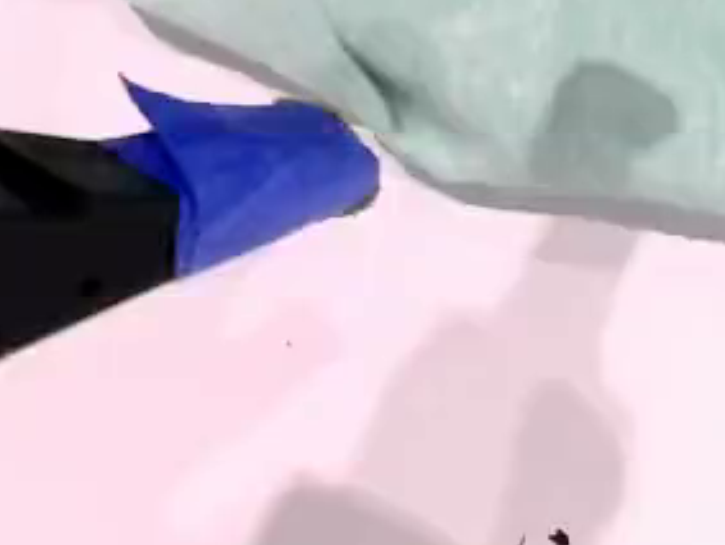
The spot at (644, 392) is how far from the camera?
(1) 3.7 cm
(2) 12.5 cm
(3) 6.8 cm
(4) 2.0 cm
(2)

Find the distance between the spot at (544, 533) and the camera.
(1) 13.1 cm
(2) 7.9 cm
(1)

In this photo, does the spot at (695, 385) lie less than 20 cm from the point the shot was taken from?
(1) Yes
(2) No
(1)

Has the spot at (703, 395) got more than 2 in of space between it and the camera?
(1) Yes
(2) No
(1)

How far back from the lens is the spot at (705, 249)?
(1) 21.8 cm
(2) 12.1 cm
(2)

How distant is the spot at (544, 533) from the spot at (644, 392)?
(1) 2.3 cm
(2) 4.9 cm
(1)

